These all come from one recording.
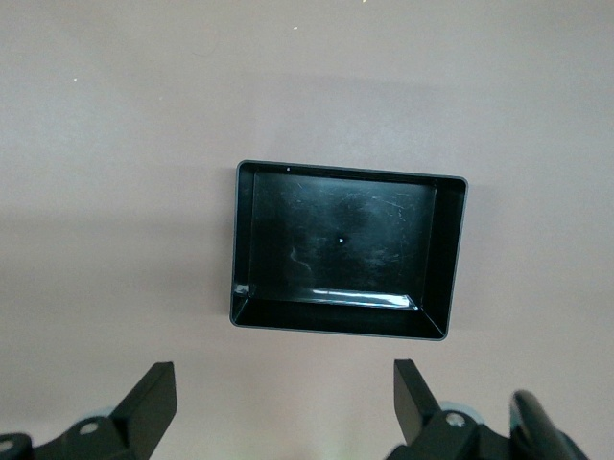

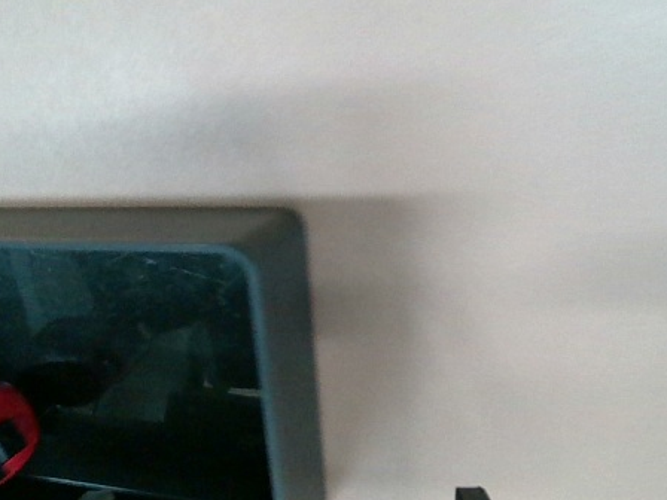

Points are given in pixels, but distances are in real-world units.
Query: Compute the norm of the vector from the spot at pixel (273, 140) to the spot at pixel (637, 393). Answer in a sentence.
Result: The distance from the spot at pixel (273, 140) to the spot at pixel (637, 393) is 24.2 cm.
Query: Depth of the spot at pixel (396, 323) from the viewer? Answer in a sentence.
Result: From the lens, the spot at pixel (396, 323) is about 33.2 cm away.
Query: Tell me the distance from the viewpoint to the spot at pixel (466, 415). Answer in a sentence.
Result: The camera's distance to the spot at pixel (466, 415) comes out to 33.9 cm.
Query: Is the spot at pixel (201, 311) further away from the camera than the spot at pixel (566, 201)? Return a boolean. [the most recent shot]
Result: True
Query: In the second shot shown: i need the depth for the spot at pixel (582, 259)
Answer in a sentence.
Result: Measured from the camera, the spot at pixel (582, 259) is 29.7 cm away.
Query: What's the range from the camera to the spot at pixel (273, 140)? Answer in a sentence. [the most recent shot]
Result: In camera coordinates, the spot at pixel (273, 140) has a depth of 31.9 cm.
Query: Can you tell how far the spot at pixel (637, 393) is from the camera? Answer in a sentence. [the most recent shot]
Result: In camera coordinates, the spot at pixel (637, 393) has a depth of 30.9 cm.
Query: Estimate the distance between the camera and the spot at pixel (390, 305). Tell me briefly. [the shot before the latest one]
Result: The depth of the spot at pixel (390, 305) is 63.8 cm.
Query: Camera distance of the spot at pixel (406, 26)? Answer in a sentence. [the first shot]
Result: The z-distance from the camera to the spot at pixel (406, 26) is 57.4 cm.
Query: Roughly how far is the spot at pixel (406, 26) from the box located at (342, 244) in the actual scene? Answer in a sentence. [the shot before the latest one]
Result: Going straight from the spot at pixel (406, 26) to the box located at (342, 244) covers 35.9 cm.
